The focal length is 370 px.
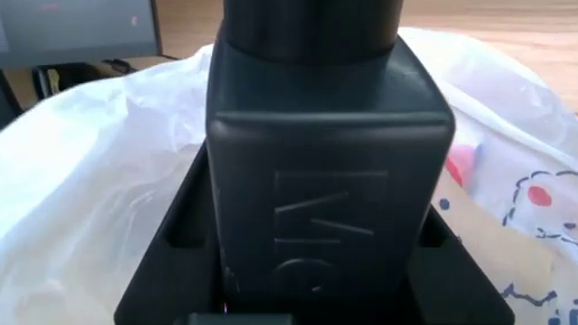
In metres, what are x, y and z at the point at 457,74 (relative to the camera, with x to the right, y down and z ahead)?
(0.092, -0.049, 0.209)

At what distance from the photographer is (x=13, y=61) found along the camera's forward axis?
0.376 m

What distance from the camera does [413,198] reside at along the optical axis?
0.062m

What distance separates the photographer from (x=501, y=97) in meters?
0.203

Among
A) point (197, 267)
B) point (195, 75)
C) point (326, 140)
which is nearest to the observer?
point (326, 140)

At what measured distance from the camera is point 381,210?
0.206 feet

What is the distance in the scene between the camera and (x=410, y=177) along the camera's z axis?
0.193ft

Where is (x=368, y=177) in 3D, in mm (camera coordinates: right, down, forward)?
(12, 2, 58)

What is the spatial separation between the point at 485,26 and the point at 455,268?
0.376 m

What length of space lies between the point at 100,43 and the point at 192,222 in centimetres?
36.0

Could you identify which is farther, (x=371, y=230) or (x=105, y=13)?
(x=105, y=13)

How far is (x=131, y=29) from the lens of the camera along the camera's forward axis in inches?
14.28

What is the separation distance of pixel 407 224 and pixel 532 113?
0.169m

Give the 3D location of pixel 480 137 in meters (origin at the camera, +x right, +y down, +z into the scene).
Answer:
(0.107, -0.014, 0.215)

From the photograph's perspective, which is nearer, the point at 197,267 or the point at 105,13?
the point at 197,267

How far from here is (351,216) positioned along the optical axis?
0.207 feet

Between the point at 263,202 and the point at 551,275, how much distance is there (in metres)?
0.203

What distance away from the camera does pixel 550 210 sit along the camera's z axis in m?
0.196

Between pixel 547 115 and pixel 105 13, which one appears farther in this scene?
pixel 105 13

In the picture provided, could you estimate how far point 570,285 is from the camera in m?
0.189

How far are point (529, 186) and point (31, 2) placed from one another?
459mm

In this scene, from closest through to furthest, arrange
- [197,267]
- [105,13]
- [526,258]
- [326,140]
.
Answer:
[326,140] → [197,267] → [526,258] → [105,13]
